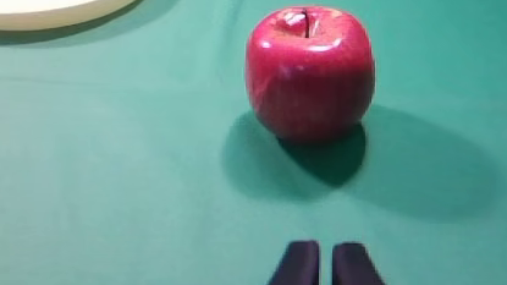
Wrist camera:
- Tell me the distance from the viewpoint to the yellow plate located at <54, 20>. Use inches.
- roughly 18.3 inches
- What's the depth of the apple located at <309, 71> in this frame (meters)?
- roughly 0.332 meters
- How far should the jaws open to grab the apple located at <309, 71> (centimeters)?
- roughly 6.1 centimeters
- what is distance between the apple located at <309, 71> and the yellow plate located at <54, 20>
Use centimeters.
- roughly 21.1 centimeters
